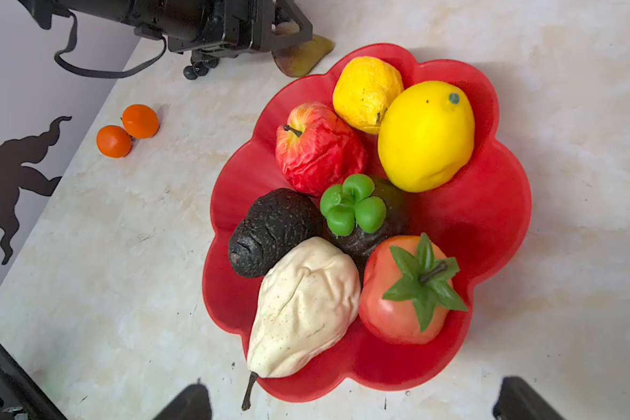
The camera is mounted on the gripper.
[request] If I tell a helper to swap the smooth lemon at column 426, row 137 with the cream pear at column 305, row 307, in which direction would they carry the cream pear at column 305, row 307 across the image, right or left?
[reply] Right
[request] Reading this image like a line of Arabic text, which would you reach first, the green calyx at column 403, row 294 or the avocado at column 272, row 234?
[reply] The green calyx
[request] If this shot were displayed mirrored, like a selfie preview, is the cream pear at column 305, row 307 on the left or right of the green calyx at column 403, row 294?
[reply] Right
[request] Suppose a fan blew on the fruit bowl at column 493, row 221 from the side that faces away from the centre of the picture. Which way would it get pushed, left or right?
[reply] Left
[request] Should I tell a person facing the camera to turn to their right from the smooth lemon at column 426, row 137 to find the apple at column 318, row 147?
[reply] Yes
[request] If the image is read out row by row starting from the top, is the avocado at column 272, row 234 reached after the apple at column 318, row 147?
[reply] Yes
